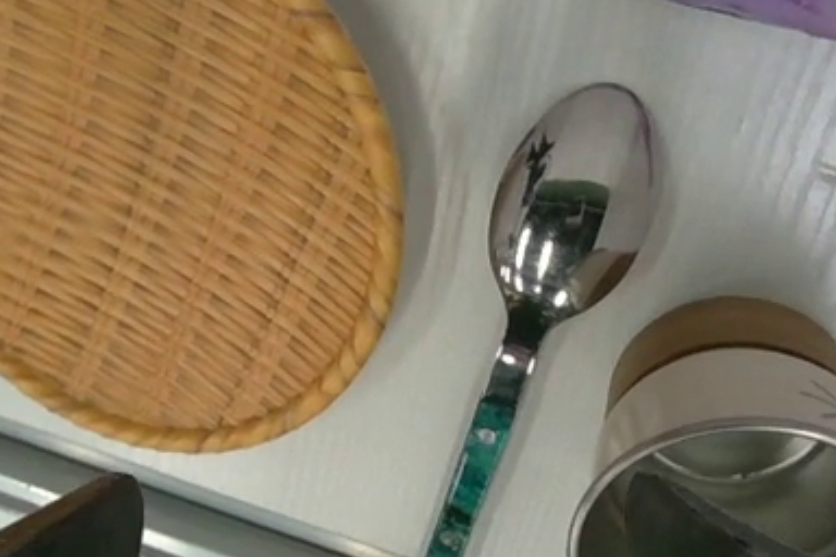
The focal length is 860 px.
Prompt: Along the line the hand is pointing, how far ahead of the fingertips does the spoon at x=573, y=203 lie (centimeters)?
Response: 10.6 centimeters

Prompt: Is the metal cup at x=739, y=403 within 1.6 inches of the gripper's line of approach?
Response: no

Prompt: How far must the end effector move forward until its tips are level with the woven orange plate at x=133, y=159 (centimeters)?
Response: 14.1 centimeters

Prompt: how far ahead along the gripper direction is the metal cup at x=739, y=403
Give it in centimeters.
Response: 2.8 centimeters

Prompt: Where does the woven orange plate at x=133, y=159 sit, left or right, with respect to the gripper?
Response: left

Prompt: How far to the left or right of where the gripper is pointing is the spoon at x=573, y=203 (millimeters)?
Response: right: 51 millimeters

